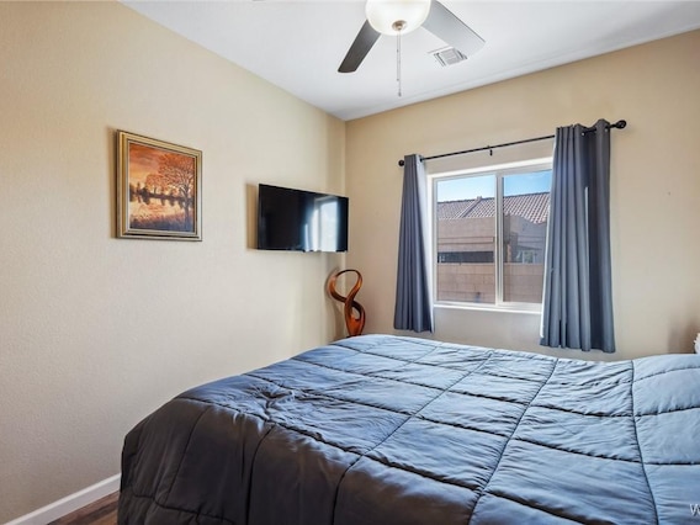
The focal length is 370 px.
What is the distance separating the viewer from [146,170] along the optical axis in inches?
89.5

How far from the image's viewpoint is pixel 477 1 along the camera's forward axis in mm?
2077

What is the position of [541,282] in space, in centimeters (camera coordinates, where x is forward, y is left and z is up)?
(286, -153, -16)

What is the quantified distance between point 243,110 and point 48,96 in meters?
1.25

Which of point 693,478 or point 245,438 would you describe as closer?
point 693,478

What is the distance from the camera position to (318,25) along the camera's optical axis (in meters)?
2.33

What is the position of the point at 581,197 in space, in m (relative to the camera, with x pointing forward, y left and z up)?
(2.50, -1.62, 0.45)

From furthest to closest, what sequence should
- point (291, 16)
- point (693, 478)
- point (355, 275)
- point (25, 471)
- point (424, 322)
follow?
1. point (355, 275)
2. point (424, 322)
3. point (291, 16)
4. point (25, 471)
5. point (693, 478)

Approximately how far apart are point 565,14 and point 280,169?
7.49 feet

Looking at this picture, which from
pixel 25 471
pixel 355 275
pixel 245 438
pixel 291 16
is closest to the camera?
pixel 245 438

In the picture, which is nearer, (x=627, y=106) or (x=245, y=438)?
(x=245, y=438)

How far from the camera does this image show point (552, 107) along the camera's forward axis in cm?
273

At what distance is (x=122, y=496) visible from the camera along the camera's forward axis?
1469 millimetres

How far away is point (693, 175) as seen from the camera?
2237mm

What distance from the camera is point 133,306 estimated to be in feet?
7.37

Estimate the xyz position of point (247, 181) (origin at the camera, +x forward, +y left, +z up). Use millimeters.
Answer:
(2931, 808, 637)

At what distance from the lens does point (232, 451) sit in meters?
1.19

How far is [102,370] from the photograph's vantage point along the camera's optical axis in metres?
2.11

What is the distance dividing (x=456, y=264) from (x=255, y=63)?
7.69ft

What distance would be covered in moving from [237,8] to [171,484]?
244 centimetres

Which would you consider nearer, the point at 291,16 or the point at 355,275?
the point at 291,16

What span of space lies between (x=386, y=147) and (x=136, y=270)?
243 cm

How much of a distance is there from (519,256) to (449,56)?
64.9 inches
